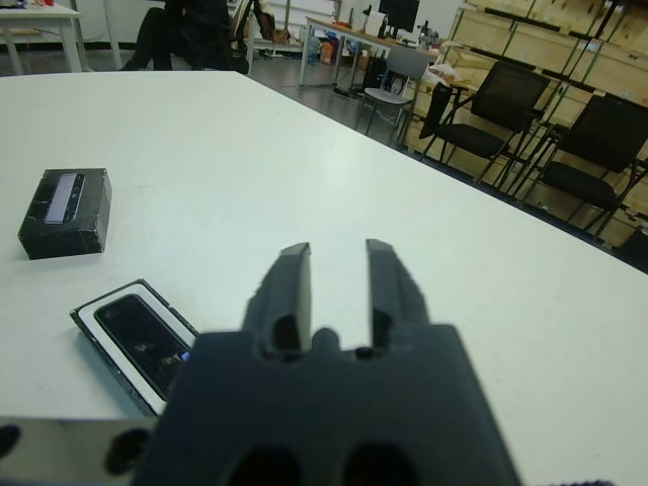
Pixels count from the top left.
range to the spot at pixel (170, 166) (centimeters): 39
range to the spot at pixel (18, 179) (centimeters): 31
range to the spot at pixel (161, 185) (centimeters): 35
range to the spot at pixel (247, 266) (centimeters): 29
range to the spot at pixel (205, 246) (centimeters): 29
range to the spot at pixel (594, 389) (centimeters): 26
